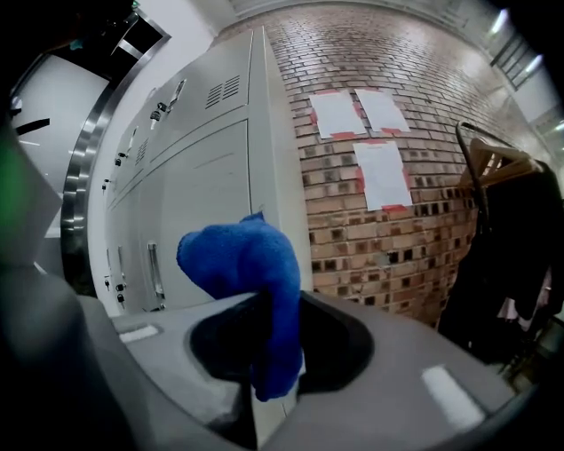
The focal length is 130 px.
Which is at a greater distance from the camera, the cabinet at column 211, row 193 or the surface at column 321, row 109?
the surface at column 321, row 109
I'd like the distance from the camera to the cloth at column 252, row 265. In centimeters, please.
9.9 centimeters
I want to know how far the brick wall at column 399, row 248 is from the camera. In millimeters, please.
441 millimeters
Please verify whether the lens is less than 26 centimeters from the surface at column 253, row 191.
yes
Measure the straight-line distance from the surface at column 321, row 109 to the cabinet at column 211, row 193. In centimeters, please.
70.8 centimeters
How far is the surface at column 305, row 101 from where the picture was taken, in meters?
0.545 meters
